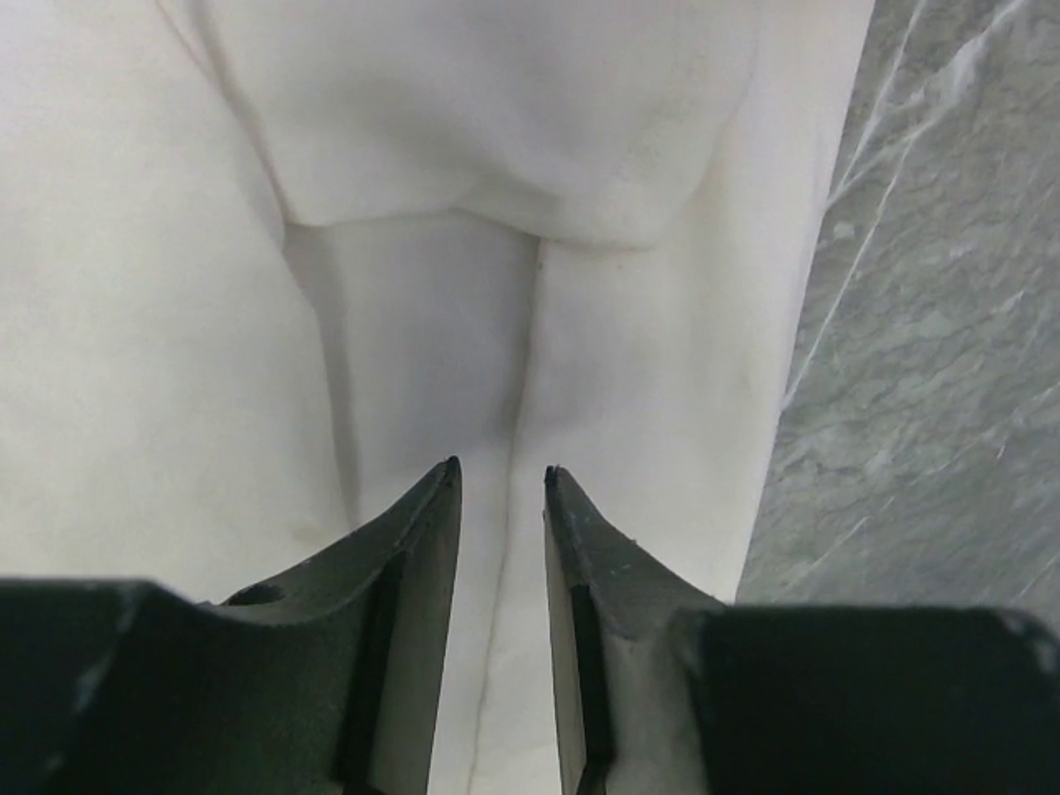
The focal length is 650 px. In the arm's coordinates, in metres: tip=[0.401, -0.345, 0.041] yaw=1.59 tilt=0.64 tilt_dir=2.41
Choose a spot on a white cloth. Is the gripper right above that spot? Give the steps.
White cloth: pixel (325, 244)
Spot straight below the gripper: (464, 435)
Offset right in the image ≈ -0.030 m
Offset up in the image ≈ 0.053 m
Image right, in the arm's axes = (cos(yaw), sin(yaw)) = (cos(1.59), sin(1.59)) = (-0.019, 1.000)
Image up, in the arm's axes = (-sin(yaw), cos(yaw)) = (-1.000, -0.019)
Move = offset right * image right + offset up * image up = -0.030 * (-0.019, 1.000) + 0.053 * (-1.000, -0.019) = (-0.052, -0.031) m
Goal = tip + move = (0.401, -0.345) + (-0.052, -0.031) = (0.349, -0.376) m
Distance to move = sqrt((-0.052)^2 + (-0.031)^2) = 0.061 m
Lined up (within 0.02 m)? 0.061 >= 0.02, so no
